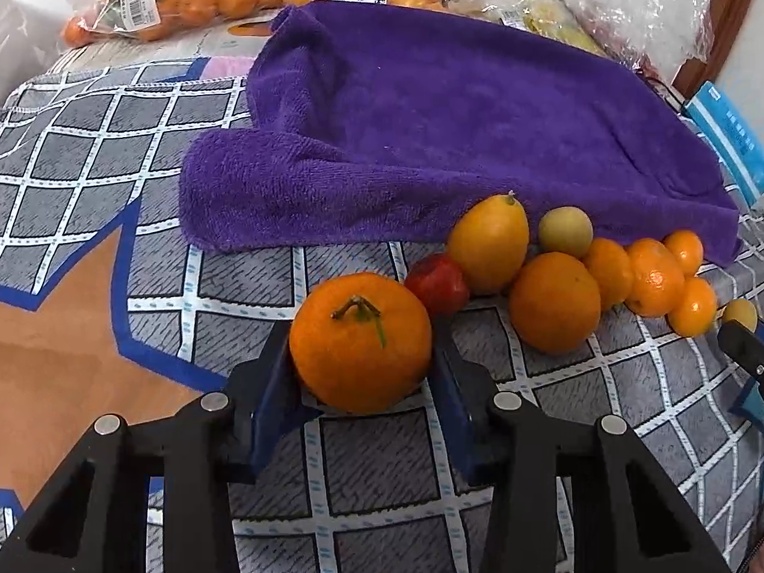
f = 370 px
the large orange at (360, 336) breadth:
1.6 in
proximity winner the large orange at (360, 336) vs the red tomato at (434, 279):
the large orange
